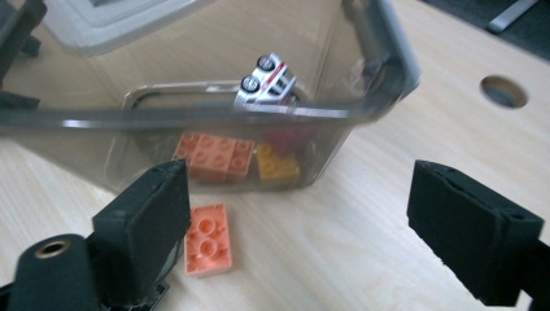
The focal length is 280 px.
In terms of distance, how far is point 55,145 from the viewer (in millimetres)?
156

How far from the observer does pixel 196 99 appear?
11.57 inches

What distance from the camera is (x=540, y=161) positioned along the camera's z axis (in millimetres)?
268

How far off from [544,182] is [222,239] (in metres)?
0.29

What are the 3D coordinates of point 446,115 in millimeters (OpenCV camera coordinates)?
(180, -41, 293)

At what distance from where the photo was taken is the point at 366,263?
0.22 metres

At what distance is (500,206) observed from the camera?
0.217ft

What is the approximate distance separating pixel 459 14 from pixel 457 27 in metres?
1.34

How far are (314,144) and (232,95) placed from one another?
0.15 metres

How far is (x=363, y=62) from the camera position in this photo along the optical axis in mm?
169

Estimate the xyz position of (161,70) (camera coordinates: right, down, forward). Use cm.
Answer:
(-12.7, -9.5, 31.5)

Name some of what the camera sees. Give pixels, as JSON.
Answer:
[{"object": "orange brick", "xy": [214, 154]}]

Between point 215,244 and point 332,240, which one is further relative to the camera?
point 332,240

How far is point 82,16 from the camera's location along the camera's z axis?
344mm

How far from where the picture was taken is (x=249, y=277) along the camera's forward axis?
212 mm

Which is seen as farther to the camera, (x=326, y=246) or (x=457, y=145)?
(x=457, y=145)

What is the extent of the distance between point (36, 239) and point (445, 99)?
1.329 ft

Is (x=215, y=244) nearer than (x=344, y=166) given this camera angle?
Yes
